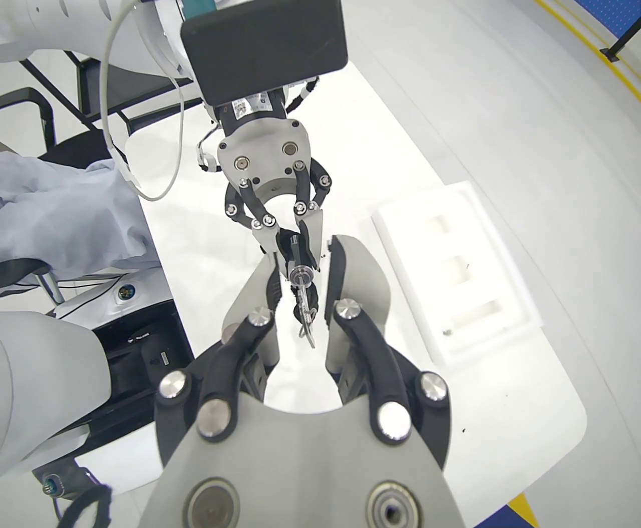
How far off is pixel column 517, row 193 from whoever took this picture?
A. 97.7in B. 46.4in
B.
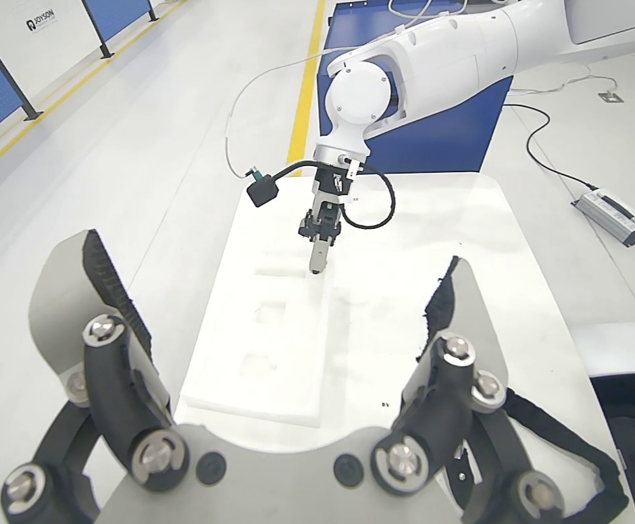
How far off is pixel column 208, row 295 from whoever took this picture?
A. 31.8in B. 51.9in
B.
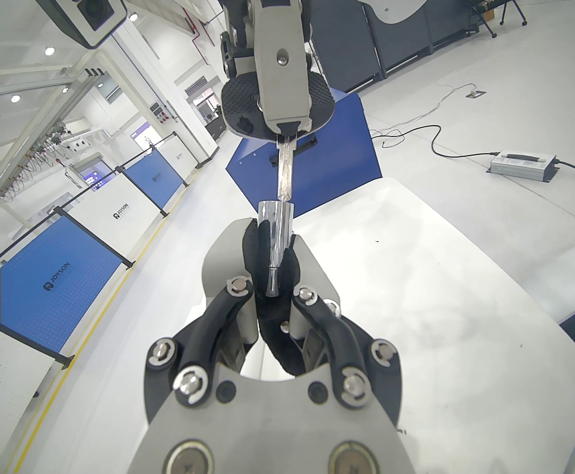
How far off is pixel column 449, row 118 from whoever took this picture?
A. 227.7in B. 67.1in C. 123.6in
B.
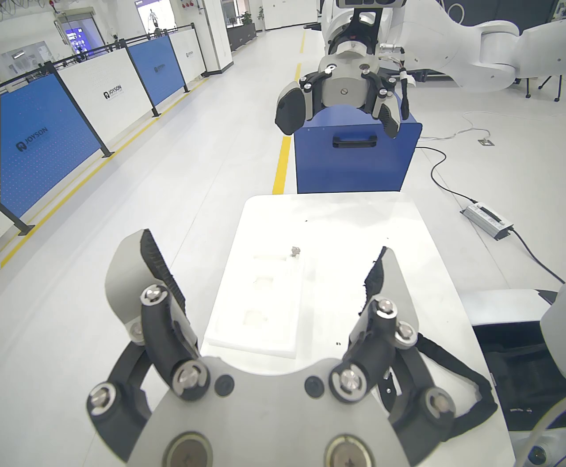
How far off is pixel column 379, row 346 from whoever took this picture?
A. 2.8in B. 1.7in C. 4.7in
A.
